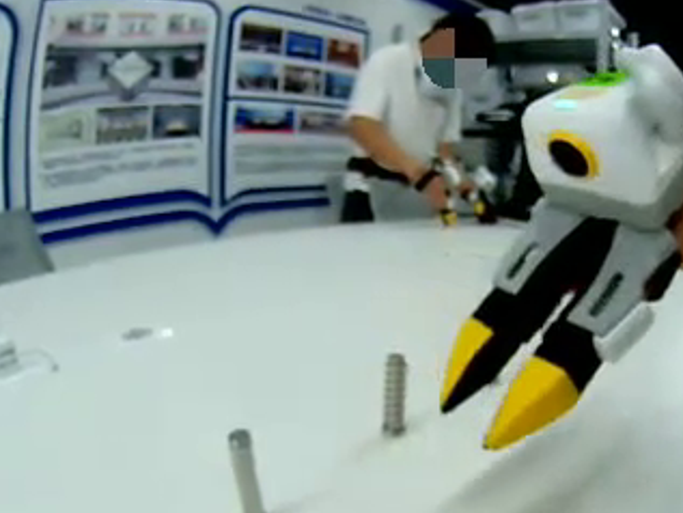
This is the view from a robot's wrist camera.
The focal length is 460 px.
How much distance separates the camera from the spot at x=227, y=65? 2255 millimetres
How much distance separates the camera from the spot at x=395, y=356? 289 millimetres
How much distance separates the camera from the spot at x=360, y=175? 1674 millimetres
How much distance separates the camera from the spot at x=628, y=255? 182 millimetres
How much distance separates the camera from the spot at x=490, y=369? 211 millimetres
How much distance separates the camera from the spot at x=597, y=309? 179 millimetres
